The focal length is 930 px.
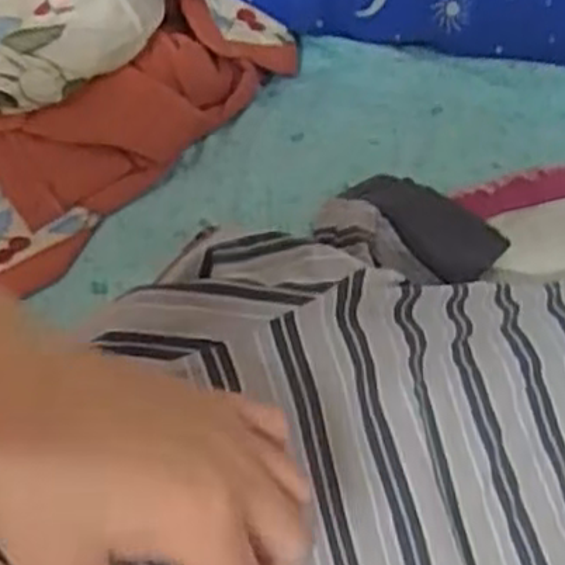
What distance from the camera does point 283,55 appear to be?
2.648 ft

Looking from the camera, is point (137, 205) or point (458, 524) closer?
point (458, 524)

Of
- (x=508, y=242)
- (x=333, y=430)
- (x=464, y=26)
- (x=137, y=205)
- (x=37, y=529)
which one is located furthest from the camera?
(x=464, y=26)

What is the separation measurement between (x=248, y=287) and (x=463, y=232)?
0.22 metres

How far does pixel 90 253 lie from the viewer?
0.67 metres

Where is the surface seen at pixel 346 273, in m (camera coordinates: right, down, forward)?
(0.034, -0.005, 0.491)

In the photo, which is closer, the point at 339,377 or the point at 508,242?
the point at 339,377

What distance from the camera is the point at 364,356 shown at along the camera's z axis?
1.562ft

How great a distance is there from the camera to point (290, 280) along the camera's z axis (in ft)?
1.57

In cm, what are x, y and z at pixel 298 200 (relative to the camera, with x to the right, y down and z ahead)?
(1.2, -6.1, 68.6)

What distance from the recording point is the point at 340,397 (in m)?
0.46

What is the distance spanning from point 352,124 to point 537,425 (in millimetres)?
306

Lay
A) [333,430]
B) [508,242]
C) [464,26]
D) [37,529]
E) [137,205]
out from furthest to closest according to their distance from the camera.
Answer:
1. [464,26]
2. [137,205]
3. [508,242]
4. [333,430]
5. [37,529]

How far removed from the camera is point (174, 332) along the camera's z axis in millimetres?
459

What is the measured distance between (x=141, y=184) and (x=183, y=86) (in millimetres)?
85

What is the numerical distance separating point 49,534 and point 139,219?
39.9 centimetres

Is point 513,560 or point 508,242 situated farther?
point 508,242

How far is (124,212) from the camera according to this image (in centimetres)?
69.8

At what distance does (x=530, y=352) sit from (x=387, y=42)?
376mm

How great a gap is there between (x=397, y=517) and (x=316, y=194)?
28.7 centimetres

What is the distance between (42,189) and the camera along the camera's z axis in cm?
69.2

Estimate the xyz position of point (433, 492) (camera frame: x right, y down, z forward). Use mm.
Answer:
(76, 104, 470)

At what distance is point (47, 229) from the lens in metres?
0.68
